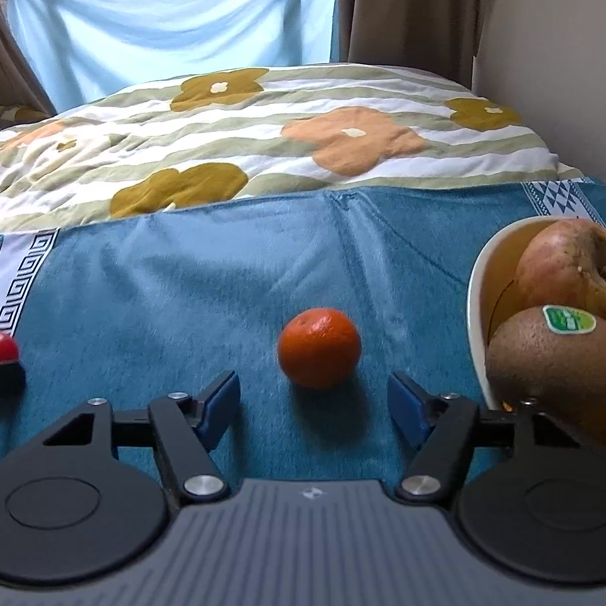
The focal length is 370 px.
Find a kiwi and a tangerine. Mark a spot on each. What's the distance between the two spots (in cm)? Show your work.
Kiwi: pixel (585, 376), depth ≈ 9.5 cm
Tangerine: pixel (321, 342), depth ≈ 15.1 cm
Difference in the image plane ≈ 8.7 cm
Depth difference = 15.1 - 9.5 = 5.6 cm
Total distance = sqrt(difference in the image plane^2 + depth difference^2) = sqrt(8.7^2 + 5.6^2) = 10.3 cm
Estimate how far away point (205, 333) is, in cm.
18.8
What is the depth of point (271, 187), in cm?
59.9
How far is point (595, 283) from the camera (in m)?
0.123
